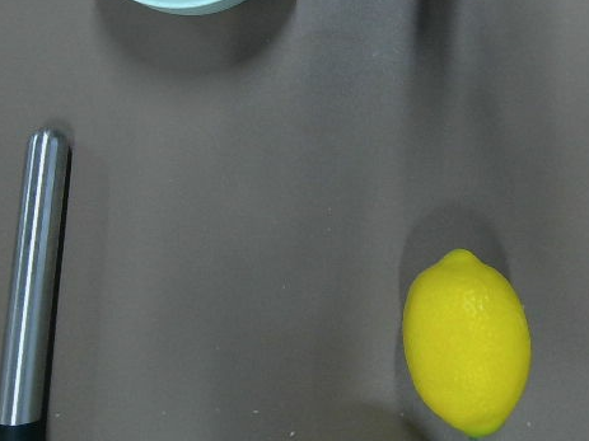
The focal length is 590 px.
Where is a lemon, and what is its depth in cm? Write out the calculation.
Position in the image: (467, 337)
Edge pixels: (423, 399), (509, 284)
Size in pixels = √((509 − 423)² + (399 − 284)²) = 144 px
Actual size ≈ 7.3 cm
Distance = focal length × actual size ÷ size in pixels = 590 × 7.3 ÷ 144 = 29.9 cm
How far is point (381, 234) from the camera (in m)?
0.356
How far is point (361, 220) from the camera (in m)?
0.358
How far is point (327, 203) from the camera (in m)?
0.362
